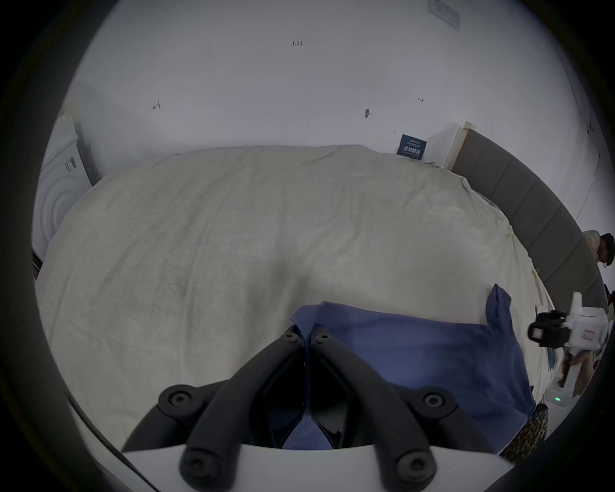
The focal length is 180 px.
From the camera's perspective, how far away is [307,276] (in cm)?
27.8

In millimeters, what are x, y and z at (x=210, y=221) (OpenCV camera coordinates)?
(-201, -52, 336)

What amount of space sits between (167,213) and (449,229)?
0.727 metres

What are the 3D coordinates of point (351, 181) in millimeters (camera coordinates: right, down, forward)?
(125, -188, 495)

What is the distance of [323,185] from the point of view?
1.522 feet

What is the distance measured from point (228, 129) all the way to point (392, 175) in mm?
720

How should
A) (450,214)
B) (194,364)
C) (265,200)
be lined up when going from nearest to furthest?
(194,364), (265,200), (450,214)

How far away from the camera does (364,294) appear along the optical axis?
0.875ft

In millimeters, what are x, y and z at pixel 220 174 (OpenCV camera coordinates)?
(-262, -218, 477)

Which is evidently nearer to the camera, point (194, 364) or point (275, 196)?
point (194, 364)

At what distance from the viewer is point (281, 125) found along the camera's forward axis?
685 millimetres

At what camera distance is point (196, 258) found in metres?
0.273

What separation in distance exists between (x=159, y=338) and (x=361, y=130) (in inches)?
39.27

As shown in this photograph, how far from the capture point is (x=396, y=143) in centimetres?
78.0

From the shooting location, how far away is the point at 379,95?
59.5 cm

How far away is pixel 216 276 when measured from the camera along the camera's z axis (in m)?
0.258

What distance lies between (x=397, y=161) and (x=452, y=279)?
1.966 ft

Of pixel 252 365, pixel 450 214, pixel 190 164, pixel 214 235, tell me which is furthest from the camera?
pixel 190 164

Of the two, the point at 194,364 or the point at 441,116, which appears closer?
the point at 194,364

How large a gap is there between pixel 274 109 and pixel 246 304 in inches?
30.53

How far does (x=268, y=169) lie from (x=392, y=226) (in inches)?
15.09

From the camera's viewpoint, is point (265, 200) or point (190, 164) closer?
point (265, 200)

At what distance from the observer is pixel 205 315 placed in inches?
8.52
